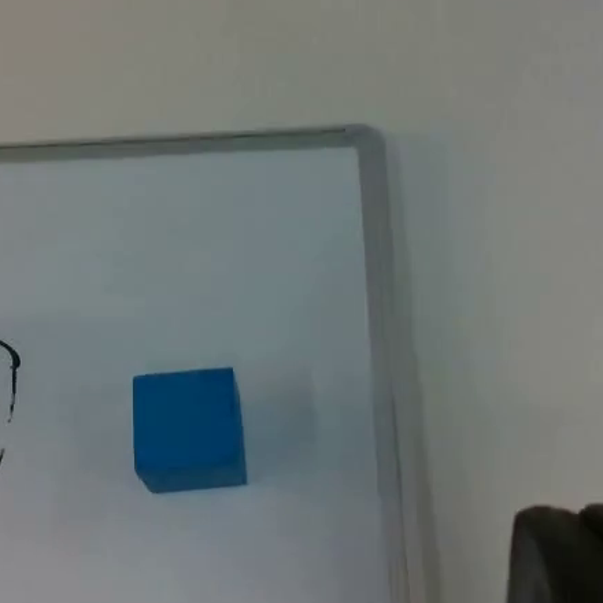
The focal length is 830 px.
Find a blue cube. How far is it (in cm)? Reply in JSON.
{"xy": [189, 447], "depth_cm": 38.3}
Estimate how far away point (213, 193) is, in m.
0.503
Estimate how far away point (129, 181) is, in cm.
51.4
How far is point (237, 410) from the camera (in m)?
0.403
